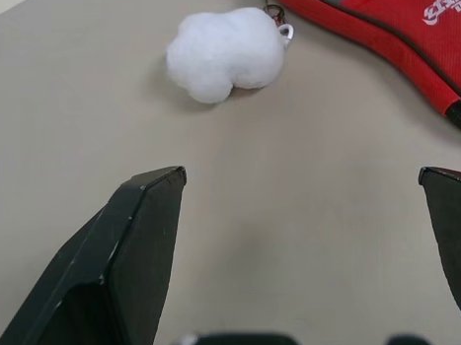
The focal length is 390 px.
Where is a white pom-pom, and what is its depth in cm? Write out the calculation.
Position in the image: (220, 51)
Edges: (167, 62), (284, 49)
Size in pixels = sqrt((284 - 167)**2 + (62 - 49)**2) = 118 px
True size ~ 6.0 cm
Depth = focal length * true size / size in pixels = 390 * 6.0 / 118 = 19.8 cm
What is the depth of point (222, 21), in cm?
19.0
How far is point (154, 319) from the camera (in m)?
0.08
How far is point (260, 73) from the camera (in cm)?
19.9
